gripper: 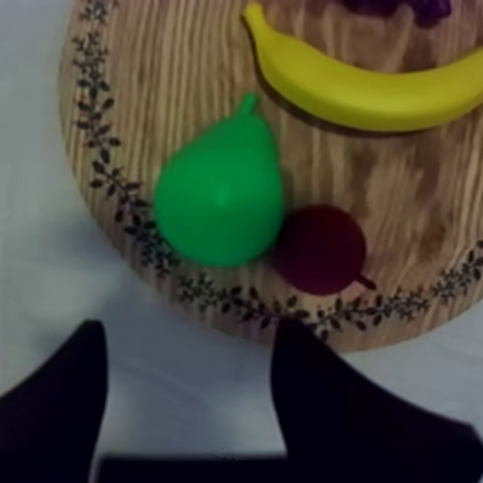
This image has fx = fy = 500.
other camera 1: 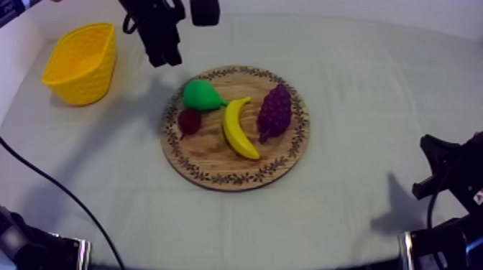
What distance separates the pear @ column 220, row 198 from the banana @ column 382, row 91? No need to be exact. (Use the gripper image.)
4 inches.
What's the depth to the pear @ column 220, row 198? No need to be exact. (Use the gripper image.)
10 inches.
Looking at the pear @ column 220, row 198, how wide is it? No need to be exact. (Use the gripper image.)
3 inches.
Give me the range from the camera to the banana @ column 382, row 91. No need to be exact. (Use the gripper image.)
9 inches.
